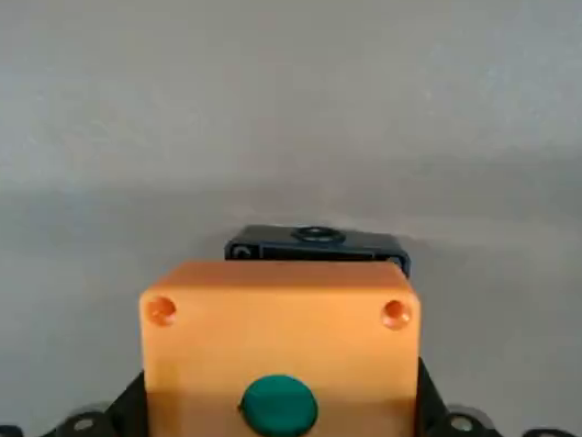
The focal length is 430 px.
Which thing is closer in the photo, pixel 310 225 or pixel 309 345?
pixel 309 345

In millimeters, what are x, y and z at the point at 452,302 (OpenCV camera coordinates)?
(73, 38, 188)

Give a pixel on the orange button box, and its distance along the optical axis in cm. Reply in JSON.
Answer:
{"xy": [278, 370], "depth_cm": 11.5}

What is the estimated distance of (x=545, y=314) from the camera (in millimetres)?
185

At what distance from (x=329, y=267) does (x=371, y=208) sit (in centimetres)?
5.8

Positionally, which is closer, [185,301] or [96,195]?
[185,301]

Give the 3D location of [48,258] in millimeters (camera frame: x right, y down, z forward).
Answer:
(-112, 19, 201)

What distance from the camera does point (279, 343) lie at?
0.11 meters

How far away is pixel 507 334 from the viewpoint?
0.19 meters

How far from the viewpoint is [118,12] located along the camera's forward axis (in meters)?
0.18

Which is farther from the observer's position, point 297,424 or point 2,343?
point 2,343

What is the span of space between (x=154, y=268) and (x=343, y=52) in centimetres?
12.6

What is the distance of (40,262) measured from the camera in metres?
0.20

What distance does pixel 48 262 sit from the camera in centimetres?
20.2

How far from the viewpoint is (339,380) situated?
114 mm

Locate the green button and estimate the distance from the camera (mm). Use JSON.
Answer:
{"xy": [278, 407], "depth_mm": 116}

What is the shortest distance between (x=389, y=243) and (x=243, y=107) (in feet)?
0.28

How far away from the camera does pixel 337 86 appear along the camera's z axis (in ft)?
0.59

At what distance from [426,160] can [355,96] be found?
1.61 inches
